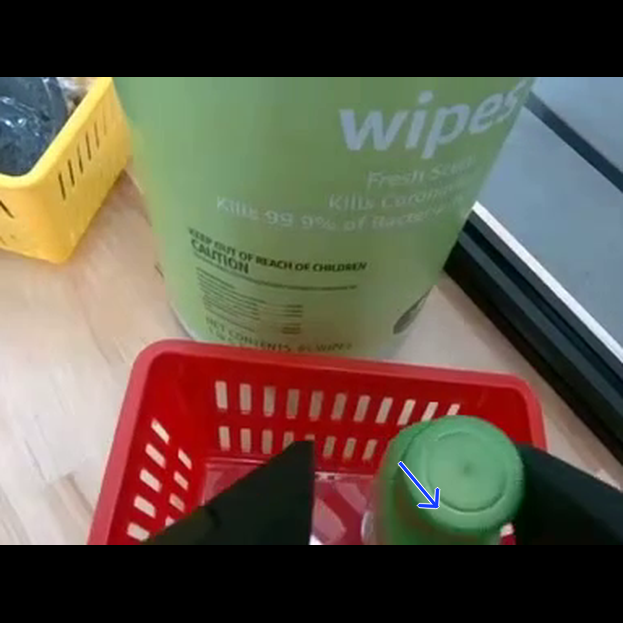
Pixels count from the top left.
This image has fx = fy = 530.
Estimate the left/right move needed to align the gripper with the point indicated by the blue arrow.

Right by 0.002 meters.

